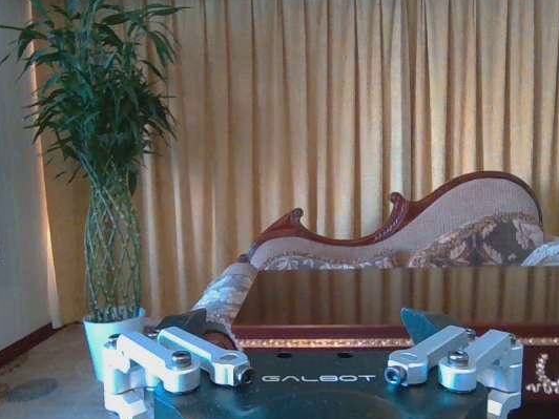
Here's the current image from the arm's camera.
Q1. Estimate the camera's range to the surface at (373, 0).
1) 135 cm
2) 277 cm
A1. 2) 277 cm

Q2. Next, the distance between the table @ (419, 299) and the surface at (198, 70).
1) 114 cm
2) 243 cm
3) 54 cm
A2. 2) 243 cm

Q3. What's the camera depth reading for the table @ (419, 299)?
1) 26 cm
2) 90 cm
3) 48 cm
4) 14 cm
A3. 2) 90 cm

